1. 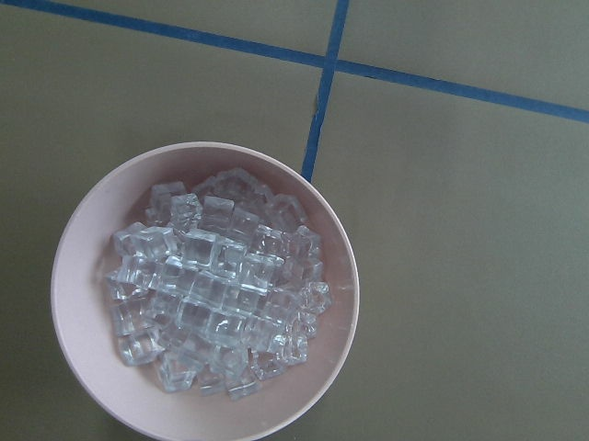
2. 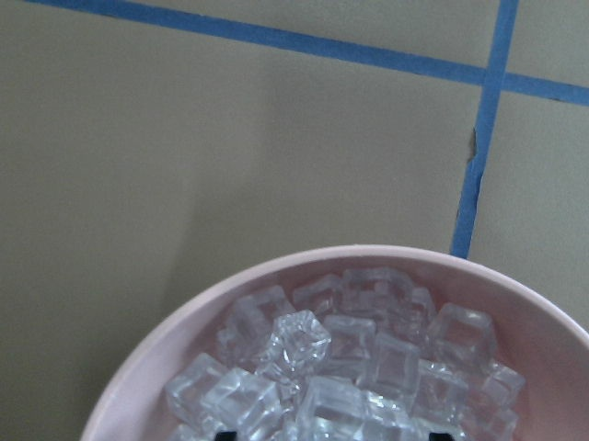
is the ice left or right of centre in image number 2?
right
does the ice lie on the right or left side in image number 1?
left
